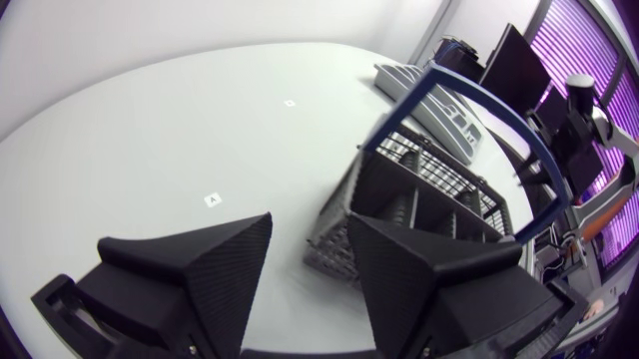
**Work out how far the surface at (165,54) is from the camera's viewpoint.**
Approx. 394 millimetres

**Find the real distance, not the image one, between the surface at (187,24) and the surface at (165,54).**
Approx. 84 millimetres

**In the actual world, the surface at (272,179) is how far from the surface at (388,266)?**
Approx. 234 millimetres

